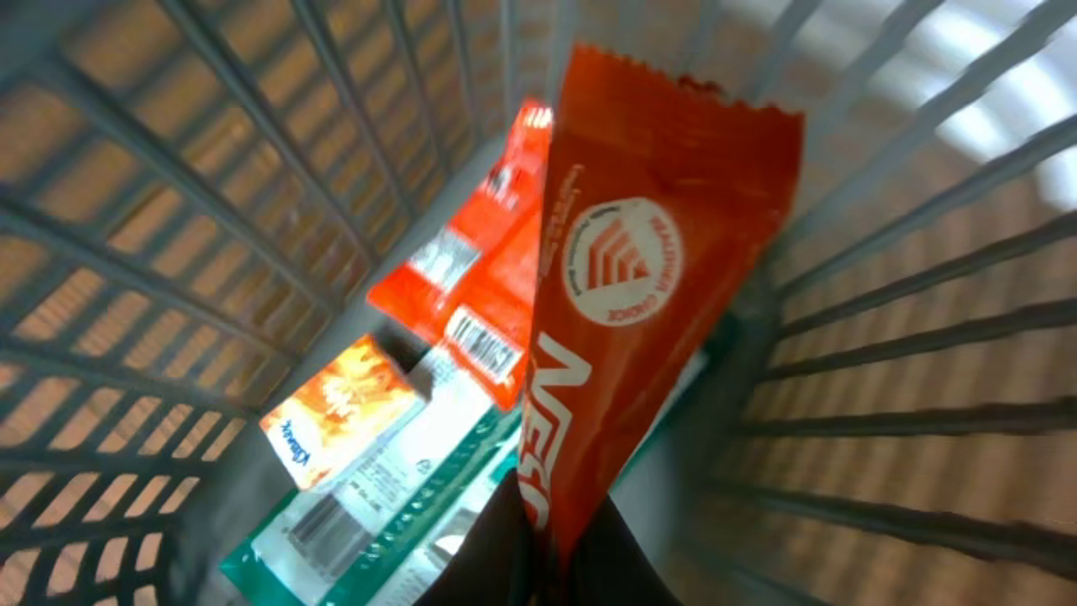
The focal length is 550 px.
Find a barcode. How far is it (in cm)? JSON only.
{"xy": [330, 537], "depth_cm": 28.8}
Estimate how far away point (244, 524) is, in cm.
29.6
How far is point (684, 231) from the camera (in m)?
0.068
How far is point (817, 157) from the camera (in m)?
0.273
